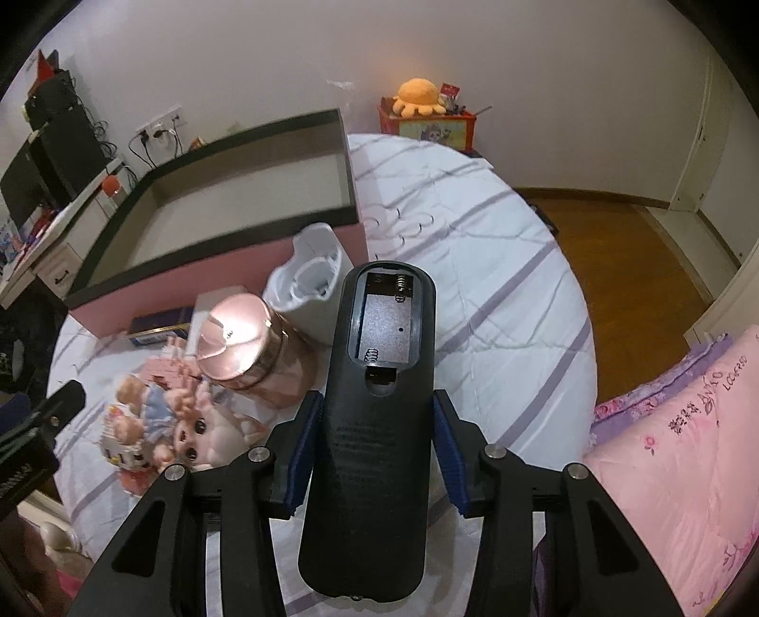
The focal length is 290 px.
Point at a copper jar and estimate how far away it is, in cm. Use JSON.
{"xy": [251, 354], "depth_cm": 11.5}
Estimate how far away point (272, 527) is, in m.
0.113
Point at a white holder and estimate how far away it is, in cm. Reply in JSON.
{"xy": [311, 278], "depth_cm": 15.8}
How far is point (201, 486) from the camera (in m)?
0.063
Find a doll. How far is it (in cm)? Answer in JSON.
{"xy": [199, 427], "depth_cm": 11.6}
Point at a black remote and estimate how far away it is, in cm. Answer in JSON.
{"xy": [374, 418], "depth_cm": 10.2}
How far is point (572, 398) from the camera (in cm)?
13.5
